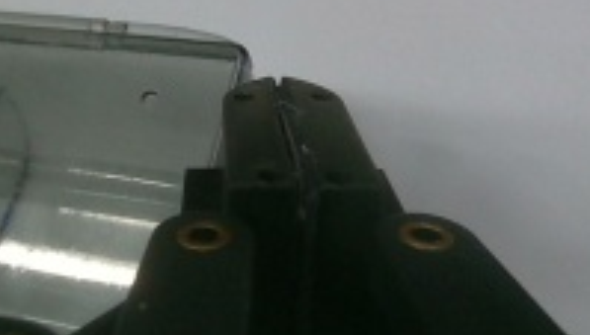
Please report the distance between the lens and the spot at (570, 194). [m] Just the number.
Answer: 0.156
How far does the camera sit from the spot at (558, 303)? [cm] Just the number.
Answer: 14.5
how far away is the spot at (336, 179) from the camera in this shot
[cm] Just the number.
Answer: 8.2
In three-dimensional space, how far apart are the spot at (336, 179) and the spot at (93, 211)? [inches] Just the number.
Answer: 3.7
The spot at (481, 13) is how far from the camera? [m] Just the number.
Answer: 0.180
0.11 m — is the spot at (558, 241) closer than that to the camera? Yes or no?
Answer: no
